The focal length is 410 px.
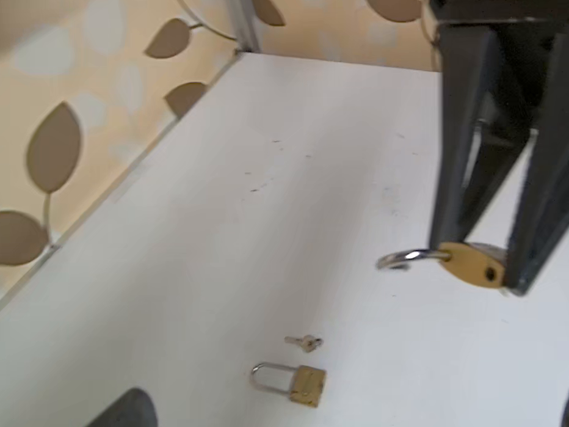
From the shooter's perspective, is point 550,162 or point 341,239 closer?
point 550,162

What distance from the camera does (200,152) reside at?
0.679 m

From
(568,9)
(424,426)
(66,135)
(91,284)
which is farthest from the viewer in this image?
(66,135)

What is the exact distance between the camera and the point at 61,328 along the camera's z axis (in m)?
0.534

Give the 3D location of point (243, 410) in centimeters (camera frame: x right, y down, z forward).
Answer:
(-3.3, 17.1, 41.2)

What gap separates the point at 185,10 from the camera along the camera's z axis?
0.758 meters

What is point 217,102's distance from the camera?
0.762 meters

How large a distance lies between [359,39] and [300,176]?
0.359m

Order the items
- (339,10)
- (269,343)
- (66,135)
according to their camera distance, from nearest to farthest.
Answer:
(269,343)
(66,135)
(339,10)

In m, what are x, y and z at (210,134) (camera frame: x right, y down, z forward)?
(-0.115, -0.125, 0.705)

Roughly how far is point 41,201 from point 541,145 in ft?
2.135

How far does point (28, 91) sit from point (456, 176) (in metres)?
0.598

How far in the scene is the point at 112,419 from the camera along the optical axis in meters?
0.092

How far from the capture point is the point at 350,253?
48.5cm

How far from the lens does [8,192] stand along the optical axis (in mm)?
588

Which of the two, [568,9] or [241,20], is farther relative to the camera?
[241,20]

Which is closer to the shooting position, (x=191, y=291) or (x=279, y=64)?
(x=191, y=291)

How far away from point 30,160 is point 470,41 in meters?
0.609

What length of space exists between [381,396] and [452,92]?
1.035ft

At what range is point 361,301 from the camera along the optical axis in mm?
444

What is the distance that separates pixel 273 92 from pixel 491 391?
56.3 centimetres

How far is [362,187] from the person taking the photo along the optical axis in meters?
0.543

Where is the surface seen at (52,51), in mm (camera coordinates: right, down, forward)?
(-298, -204, 592)
